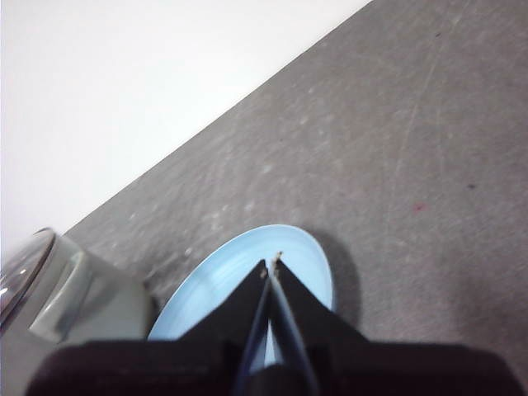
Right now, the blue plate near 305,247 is 17.4 centimetres from the gripper tips.
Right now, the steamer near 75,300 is 21.9 centimetres from the gripper tips.
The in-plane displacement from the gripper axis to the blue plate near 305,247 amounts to 2.9 centimetres right and 7.7 centimetres down.
